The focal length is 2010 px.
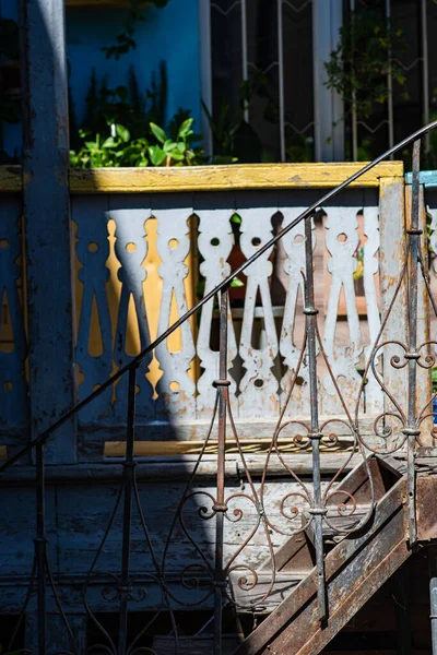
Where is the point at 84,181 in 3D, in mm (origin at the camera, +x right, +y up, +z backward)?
(-565, 615, -8461)

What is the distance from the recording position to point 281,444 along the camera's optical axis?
8.63 m

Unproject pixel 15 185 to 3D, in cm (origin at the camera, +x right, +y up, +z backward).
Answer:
(-85, 60, -840)

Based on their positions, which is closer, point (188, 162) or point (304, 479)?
point (304, 479)

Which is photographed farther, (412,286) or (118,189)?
(118,189)

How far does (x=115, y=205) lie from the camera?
853 centimetres

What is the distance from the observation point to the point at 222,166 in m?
8.46

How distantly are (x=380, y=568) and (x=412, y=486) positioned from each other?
349 millimetres

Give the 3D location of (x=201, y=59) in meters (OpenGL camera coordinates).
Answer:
(-0.11, 1.76, -13.16)

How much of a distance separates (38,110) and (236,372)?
10.2 ft

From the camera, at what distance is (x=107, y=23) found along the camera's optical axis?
42.4ft

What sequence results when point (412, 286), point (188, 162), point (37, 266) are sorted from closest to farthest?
point (412, 286)
point (37, 266)
point (188, 162)

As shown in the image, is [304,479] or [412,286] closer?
[412,286]

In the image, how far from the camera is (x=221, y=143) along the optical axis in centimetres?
1290

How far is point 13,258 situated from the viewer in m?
8.44

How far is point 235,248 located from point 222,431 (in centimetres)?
506

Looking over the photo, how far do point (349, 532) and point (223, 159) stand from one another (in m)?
5.31

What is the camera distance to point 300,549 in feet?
27.1

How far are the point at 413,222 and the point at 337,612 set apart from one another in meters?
1.42

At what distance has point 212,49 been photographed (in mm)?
13250

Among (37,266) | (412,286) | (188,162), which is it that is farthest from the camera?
(188,162)

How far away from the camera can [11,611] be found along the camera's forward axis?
27.2 feet

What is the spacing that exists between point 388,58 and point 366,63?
0.18 meters
